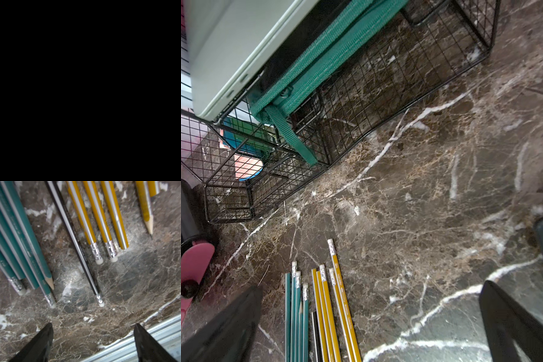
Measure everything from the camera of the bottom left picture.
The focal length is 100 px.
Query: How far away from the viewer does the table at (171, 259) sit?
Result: 10.4 cm.
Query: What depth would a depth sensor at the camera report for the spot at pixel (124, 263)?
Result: 10.2 cm.
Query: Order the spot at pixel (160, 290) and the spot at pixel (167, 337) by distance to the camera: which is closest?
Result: The spot at pixel (160, 290).
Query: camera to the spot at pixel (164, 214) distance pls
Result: 8.3 cm.
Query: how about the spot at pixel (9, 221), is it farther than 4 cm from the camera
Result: Yes.
